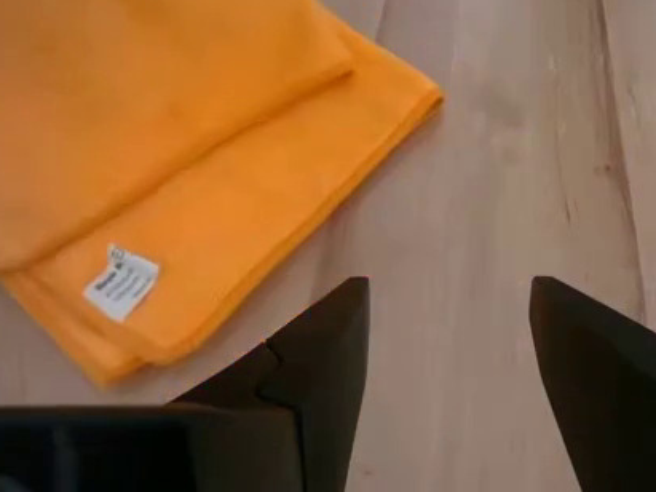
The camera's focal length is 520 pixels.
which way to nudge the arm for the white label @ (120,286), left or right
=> Left.
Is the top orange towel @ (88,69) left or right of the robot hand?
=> Left.
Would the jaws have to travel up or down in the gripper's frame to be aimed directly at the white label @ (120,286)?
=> Down.
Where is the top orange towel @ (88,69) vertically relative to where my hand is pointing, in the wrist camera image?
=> Up by 3.4cm.
